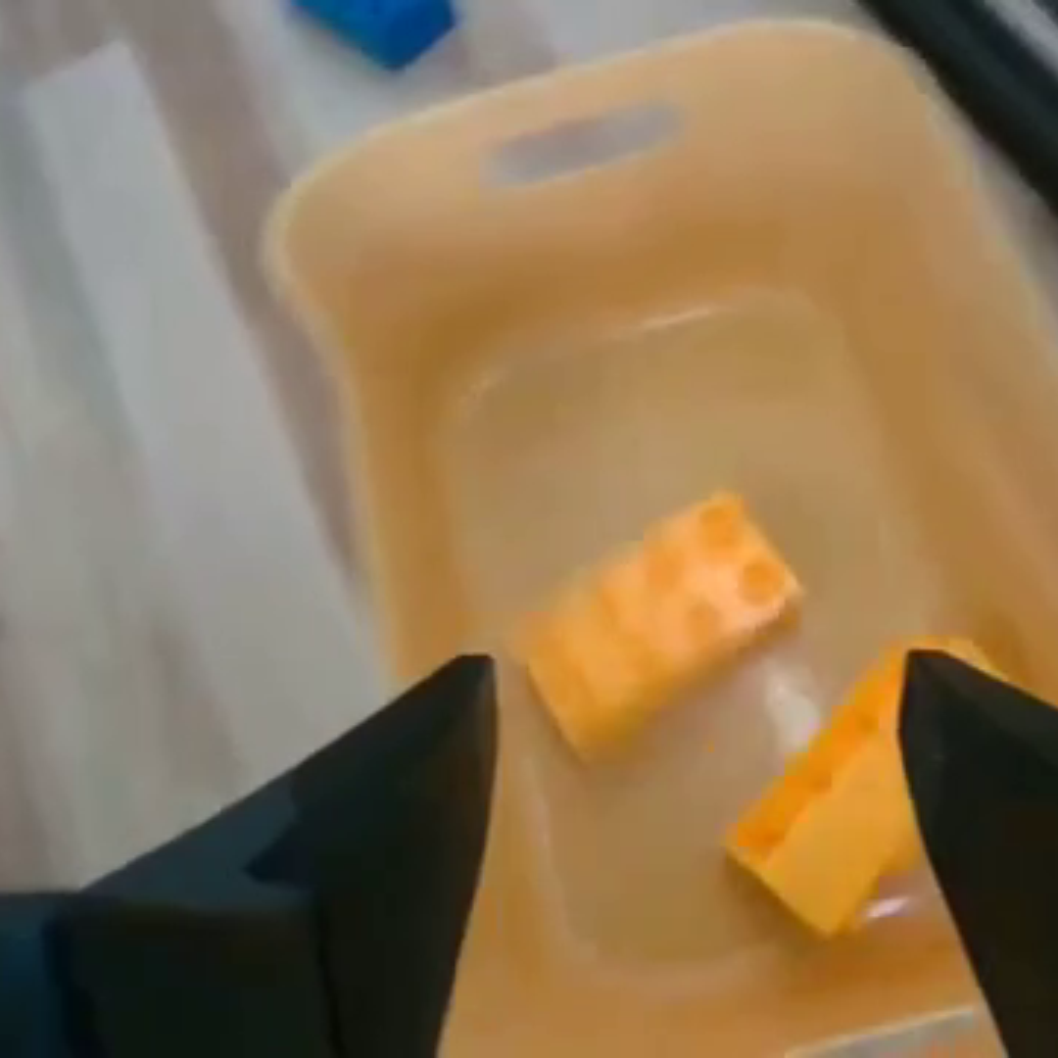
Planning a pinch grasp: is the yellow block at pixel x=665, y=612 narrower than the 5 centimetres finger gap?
yes

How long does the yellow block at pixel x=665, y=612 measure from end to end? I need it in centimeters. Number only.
6.3

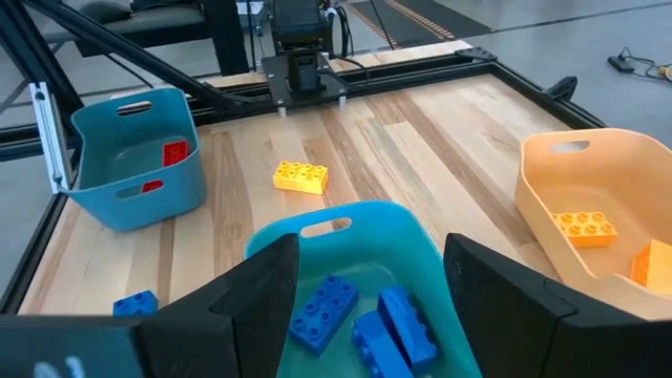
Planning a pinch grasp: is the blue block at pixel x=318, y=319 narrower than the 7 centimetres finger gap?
yes

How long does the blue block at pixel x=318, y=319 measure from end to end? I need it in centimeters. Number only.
6.4

